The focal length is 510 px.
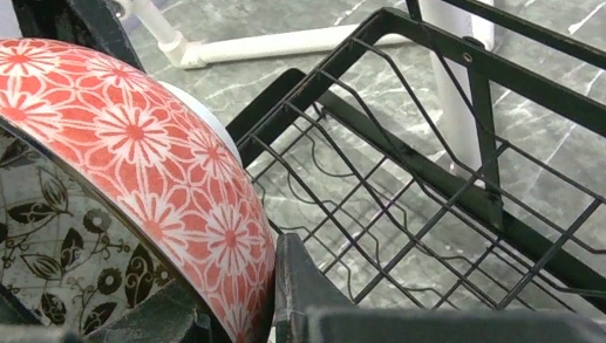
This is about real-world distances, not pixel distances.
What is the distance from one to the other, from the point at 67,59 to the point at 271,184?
446mm

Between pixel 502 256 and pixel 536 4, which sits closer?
pixel 502 256

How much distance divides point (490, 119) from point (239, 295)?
21.7 centimetres

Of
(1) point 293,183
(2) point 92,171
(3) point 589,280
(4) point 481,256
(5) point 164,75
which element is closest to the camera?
(2) point 92,171

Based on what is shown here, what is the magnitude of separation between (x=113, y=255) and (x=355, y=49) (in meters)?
0.159

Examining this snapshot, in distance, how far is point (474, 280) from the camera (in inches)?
16.60

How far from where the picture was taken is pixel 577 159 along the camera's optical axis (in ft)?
1.466

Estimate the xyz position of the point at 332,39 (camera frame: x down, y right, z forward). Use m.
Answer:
(-0.152, 0.033, 0.587)

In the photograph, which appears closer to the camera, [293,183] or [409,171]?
[409,171]

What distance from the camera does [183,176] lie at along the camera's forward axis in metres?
0.092

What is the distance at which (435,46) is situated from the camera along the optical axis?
0.823 ft

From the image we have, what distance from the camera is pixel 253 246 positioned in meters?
0.105

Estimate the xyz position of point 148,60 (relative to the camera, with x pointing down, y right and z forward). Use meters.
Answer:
(-0.159, -0.222, 0.719)

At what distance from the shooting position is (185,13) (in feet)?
2.446

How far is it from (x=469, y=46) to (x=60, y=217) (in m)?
0.185

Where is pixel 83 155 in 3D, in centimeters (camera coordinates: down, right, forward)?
(-0.3, -3.5, 8.0)

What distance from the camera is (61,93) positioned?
3.37 inches

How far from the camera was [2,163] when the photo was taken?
142 millimetres

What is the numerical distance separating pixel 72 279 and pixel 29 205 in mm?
26

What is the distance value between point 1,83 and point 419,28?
20.5cm

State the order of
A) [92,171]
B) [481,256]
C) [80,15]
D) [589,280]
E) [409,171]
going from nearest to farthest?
[92,171]
[80,15]
[589,280]
[481,256]
[409,171]

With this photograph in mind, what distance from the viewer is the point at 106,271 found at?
0.525 feet

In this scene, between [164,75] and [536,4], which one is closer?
[536,4]
